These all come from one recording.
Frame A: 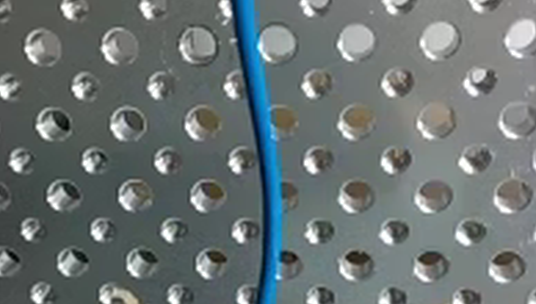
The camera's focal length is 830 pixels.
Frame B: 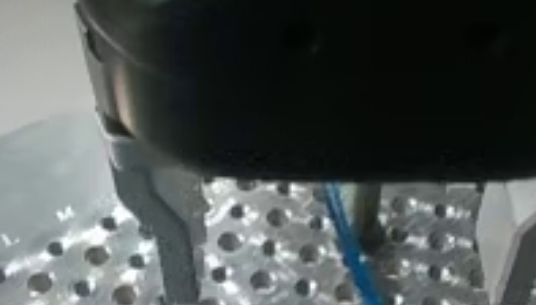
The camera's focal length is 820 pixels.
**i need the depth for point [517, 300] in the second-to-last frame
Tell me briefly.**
Roughly 8.8 inches from the viewpoint.

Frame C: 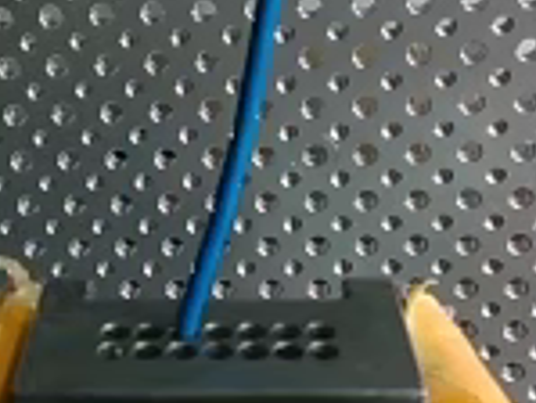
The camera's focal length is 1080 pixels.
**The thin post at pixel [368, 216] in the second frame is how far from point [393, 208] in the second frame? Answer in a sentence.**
That's roughly 0.8 inches.

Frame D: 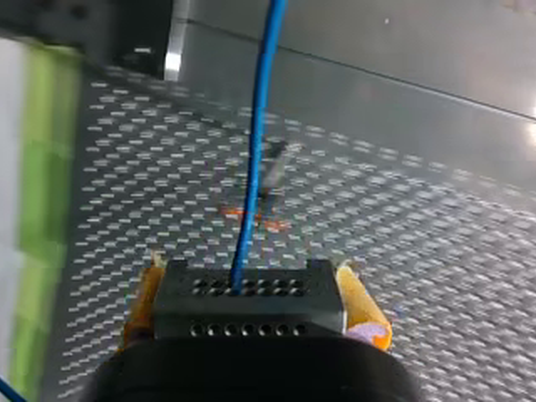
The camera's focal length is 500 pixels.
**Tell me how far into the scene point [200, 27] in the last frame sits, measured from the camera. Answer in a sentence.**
I'd estimate 16.2 inches.

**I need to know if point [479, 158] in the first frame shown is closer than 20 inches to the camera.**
Yep

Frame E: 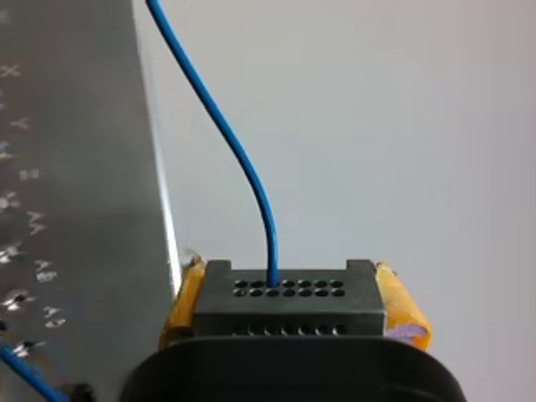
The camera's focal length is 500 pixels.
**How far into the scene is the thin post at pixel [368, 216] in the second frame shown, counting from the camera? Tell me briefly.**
Around 10.8 inches.

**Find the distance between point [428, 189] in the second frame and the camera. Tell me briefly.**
11.7 inches from the camera.

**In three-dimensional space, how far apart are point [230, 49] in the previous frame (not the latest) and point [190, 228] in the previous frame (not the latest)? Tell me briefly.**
Somewhere around 6.5 inches.

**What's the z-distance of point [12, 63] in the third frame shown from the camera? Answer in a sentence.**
It's 16.7 inches away.

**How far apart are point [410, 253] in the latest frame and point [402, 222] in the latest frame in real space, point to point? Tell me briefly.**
Around 0.7 inches, point to point.

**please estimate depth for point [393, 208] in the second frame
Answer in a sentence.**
I'd say 11.5 inches.

